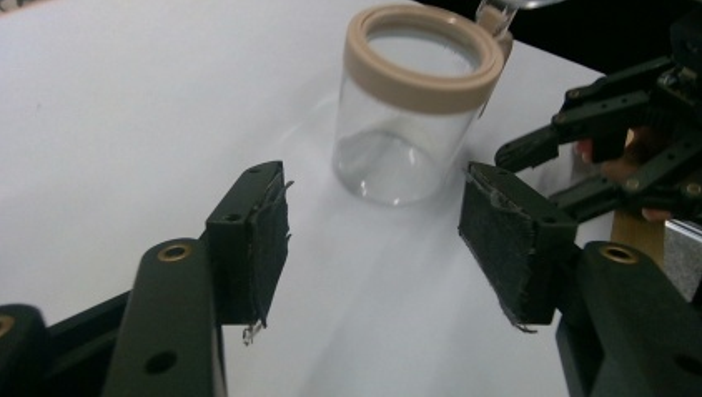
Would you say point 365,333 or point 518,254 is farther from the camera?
Point 365,333.
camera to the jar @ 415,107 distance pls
16.5cm.
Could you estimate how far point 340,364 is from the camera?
16.9cm.
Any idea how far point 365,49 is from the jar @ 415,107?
3.6cm.
